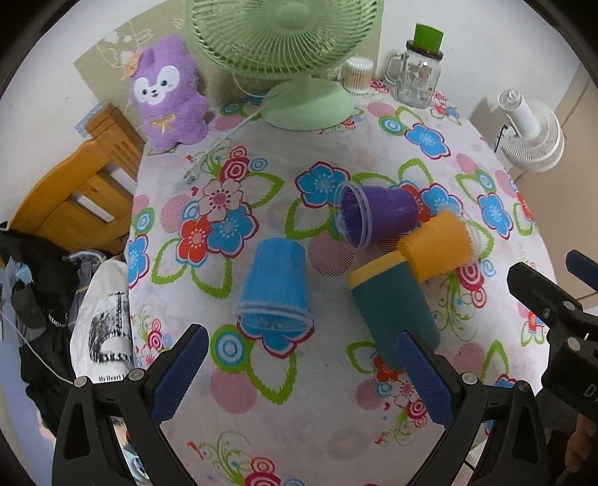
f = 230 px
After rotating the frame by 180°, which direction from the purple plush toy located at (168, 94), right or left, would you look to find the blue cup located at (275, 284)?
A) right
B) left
B) left

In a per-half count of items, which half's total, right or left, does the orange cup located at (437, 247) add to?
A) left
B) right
B) right

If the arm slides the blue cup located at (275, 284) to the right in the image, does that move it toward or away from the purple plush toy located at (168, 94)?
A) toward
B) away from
B) away from

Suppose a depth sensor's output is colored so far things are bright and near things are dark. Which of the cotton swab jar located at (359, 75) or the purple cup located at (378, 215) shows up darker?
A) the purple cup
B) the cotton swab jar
A) the purple cup

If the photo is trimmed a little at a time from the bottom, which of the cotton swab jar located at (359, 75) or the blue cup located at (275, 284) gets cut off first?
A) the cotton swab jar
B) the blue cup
B) the blue cup

